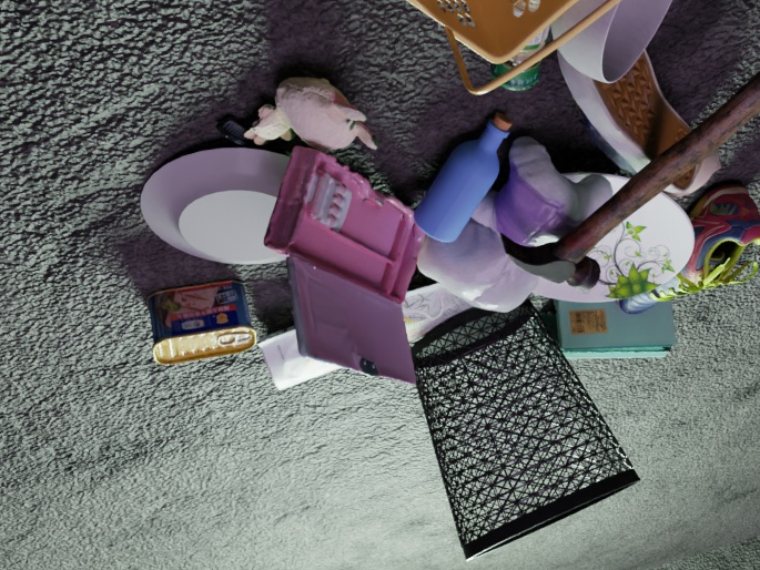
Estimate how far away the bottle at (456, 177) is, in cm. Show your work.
Opposite edges: (505, 115), (425, 234)
Physical span ≈ 13.4 cm
Span in the image = √((505 − 425)² + (234 − 115)²) = 143 px
Focal length ≈ 1020 px
Depth = focal length × physical span / span in the image = 1020 × 13.4 / 143 = 95.6 cm
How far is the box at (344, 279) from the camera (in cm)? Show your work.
Opposite edges: (333, 156), (333, 365)
Physical span ≈ 18.4 cm
Span in the image = 365 − 156 = 209 px
Depth = focal length × physical span / span in the image = 1020 × 18.4 / 209 = 89.8 cm
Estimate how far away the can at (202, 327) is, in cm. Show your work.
Opposite edges: (152, 350), (256, 334)
Physical span ≈ 10.5 cm
Span in the image = √((256 − 152)² + (350 − 334)²) = 105 px
Depth = focal length × physical span / span in the image = 1020 × 10.5 / 105 = 102.0 cm
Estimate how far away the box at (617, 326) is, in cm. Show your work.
Opposite edges: (549, 328), (675, 330)
Physical span ≈ 16.2 cm
Span in the image = √((675 − 549)² + (330 − 328)²) = 126 px
Depth = focal length × physical span / span in the image = 1020 × 16.2 / 126 = 131.1 cm
